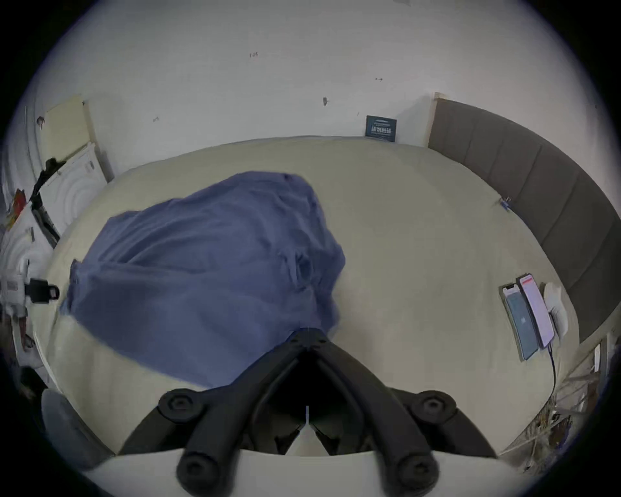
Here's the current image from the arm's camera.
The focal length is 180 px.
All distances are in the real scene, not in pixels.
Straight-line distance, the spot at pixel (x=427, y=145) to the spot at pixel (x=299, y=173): eighty-eight centimetres.
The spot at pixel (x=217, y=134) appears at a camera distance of seventy-nine centimetres.
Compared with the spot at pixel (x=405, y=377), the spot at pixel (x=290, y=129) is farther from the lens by sixty-eight centimetres.
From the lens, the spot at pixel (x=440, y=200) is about thirty-six centimetres away.
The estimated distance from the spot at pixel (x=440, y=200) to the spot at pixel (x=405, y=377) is thirty-nine centimetres.
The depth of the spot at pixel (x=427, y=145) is eighty-one centimetres.
